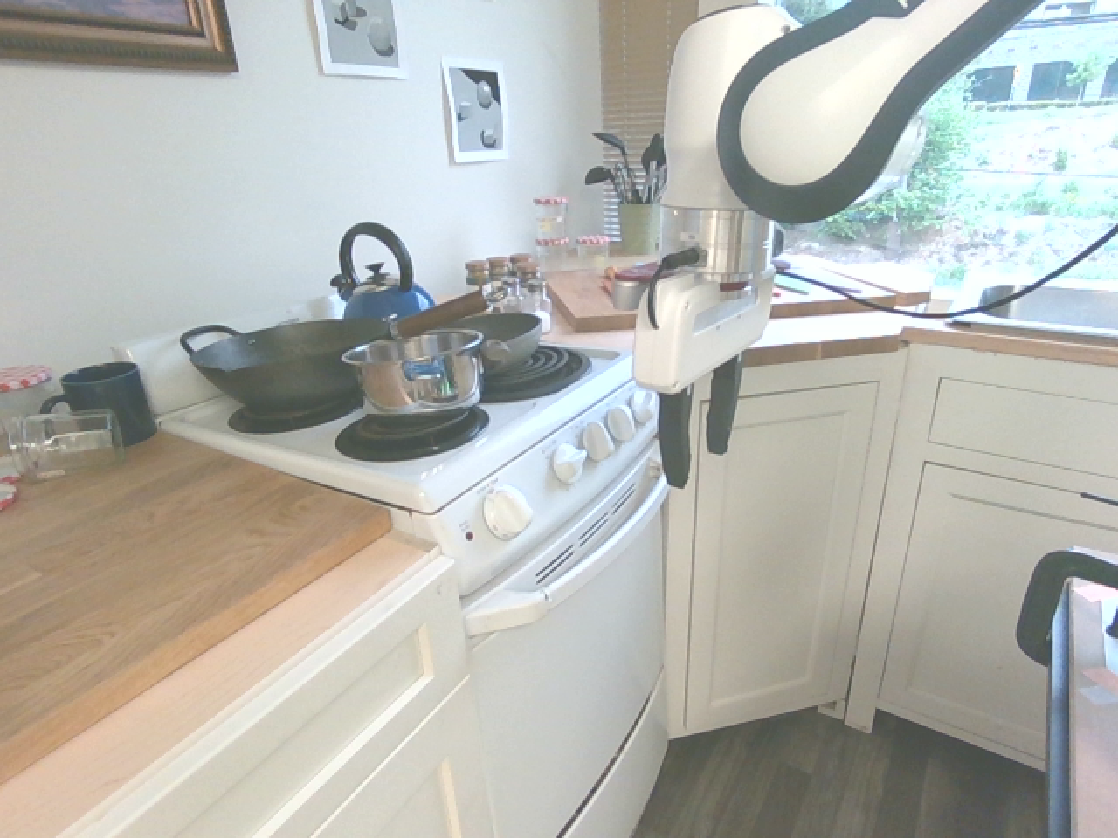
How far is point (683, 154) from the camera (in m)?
0.503
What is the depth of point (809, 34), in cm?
37.4
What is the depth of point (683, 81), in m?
0.488
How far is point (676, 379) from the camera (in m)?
0.508
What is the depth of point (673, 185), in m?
0.520
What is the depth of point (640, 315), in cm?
50.1
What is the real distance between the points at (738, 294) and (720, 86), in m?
0.166
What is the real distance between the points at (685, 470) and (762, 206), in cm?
23.4
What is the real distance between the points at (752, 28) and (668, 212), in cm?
13.0
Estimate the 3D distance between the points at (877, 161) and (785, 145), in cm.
5.0
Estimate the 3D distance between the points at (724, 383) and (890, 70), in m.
0.310
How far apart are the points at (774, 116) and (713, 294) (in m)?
0.166
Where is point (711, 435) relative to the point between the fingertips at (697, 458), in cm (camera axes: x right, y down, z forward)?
1.9, -2.0, 3.0
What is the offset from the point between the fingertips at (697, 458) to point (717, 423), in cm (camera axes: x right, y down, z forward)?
2.3, -3.1, 2.3
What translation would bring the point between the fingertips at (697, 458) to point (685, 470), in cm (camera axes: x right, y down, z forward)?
-1.9, 0.8, -4.6
